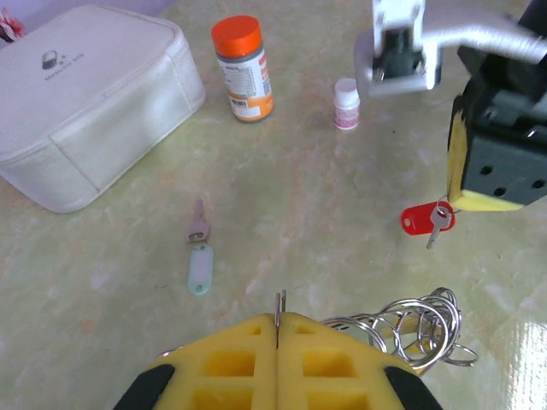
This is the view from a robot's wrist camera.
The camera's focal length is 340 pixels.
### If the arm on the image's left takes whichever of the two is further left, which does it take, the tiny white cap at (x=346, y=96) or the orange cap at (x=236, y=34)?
The orange cap.

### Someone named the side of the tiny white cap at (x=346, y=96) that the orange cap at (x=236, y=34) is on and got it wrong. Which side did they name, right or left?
Right.

